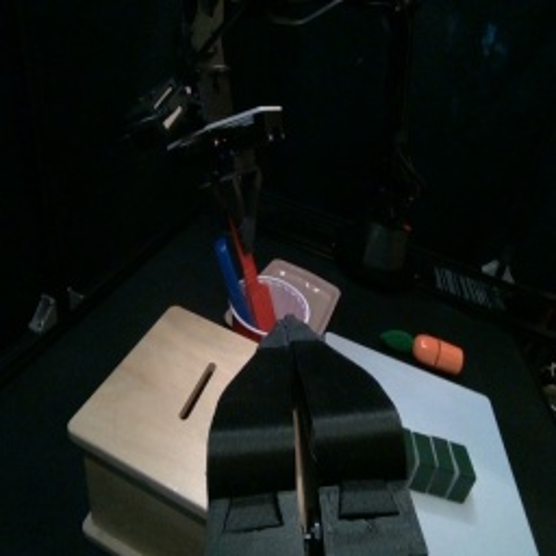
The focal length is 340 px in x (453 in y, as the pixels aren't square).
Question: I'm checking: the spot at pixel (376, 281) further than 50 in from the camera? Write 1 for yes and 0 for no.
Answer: 0

